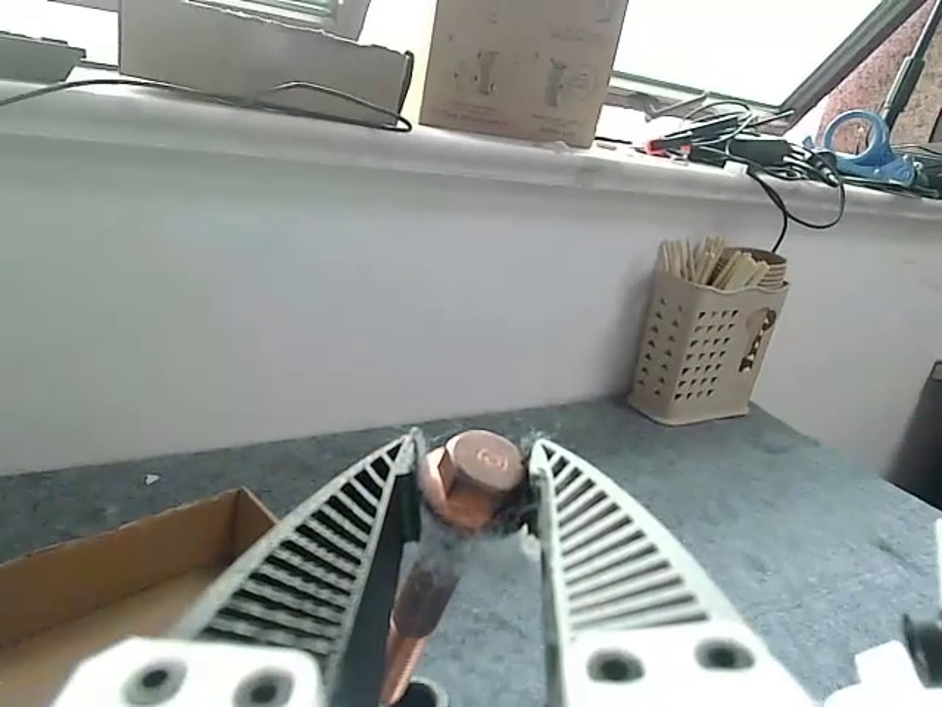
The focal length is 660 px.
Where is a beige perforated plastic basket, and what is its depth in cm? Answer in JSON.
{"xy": [705, 355], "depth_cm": 70.8}
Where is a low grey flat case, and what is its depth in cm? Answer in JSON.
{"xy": [252, 50], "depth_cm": 42.8}
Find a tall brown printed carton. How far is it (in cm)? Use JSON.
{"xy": [523, 67], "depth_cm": 58.2}
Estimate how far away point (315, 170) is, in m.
0.49
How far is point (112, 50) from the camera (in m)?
0.41
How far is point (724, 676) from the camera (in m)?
0.07
